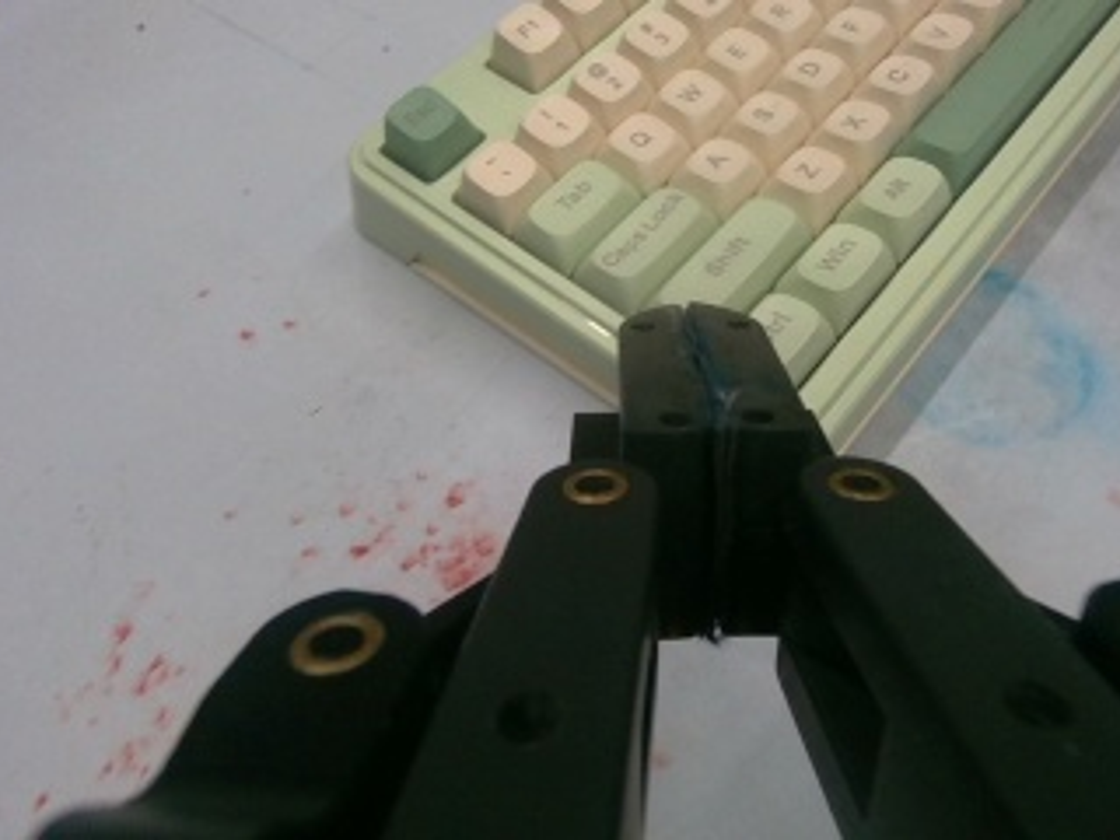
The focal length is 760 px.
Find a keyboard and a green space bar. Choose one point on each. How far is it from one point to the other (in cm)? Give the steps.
Keyboard: pixel (782, 159), depth: about 17.9 cm
Green space bar: pixel (995, 92), depth: about 17.8 cm
Difference across the image: about 5.3 cm
Depth difference = 17.9 - 17.8 = 0.1 cm
Distance = sqrt(difference across the image^2 + depth difference^2) = sqrt(5.3^2 + 0.1^2) = 5.3 cm
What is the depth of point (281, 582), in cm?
17.1
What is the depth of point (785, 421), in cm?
8.5
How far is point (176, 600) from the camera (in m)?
0.172
